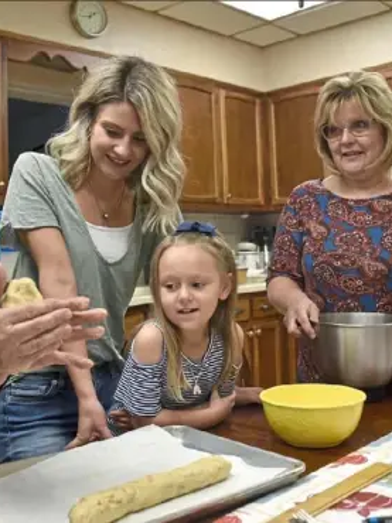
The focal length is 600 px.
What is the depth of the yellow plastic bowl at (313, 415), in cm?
93.4
